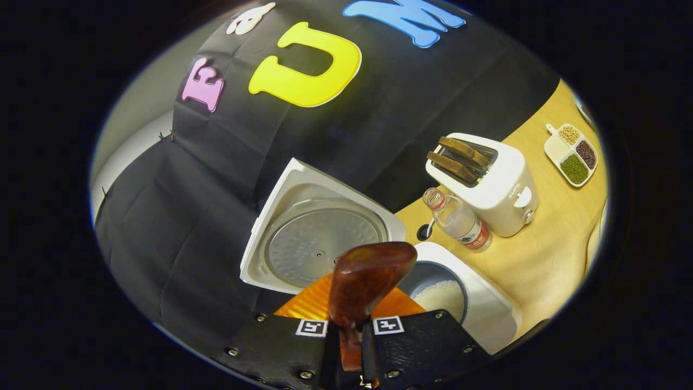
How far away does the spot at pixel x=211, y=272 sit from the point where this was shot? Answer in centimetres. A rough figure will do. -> 58 cm.
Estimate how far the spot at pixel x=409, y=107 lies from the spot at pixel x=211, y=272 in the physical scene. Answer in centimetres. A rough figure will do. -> 109 cm.
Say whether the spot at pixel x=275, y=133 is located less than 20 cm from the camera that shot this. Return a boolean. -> False
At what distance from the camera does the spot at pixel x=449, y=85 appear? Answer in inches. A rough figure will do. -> 12 in.
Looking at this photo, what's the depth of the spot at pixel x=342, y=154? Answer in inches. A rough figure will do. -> 20 in.
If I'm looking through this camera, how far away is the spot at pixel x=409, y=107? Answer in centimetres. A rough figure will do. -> 38 cm.
